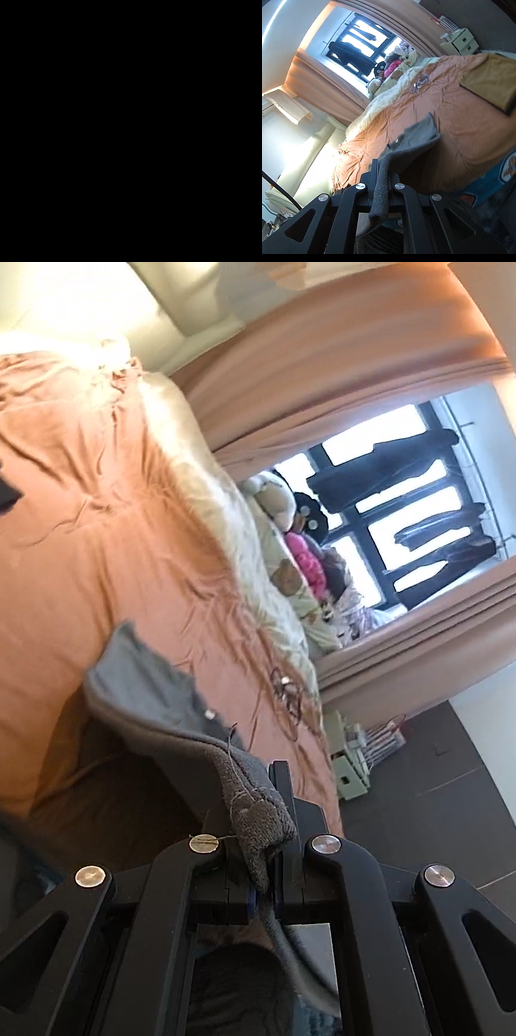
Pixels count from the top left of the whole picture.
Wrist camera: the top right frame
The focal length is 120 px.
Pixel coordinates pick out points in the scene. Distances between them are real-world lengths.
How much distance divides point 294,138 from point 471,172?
5.963ft

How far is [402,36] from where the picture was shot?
1.35 m

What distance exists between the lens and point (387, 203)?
71 mm

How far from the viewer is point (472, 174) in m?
0.27

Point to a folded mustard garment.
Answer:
(496,78)

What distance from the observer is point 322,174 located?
1208mm

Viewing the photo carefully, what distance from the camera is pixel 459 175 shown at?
0.29 meters

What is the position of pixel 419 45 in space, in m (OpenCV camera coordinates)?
(0.453, -1.148, 1.435)

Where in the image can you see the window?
[361,47]

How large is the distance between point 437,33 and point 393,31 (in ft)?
2.10

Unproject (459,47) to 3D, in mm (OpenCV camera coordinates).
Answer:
(909, -991, 1121)

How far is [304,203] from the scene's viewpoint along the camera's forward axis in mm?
824

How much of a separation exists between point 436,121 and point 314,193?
4.210 feet

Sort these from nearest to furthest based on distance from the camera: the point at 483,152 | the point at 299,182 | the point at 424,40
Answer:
the point at 483,152
the point at 299,182
the point at 424,40

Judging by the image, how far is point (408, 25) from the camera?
4.062ft

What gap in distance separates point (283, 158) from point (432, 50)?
244.5cm

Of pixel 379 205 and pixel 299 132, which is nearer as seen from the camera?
pixel 379 205

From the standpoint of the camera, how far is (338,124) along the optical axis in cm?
198.1

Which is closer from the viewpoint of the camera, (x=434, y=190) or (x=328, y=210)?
(x=328, y=210)

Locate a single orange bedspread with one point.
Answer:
(468, 125)
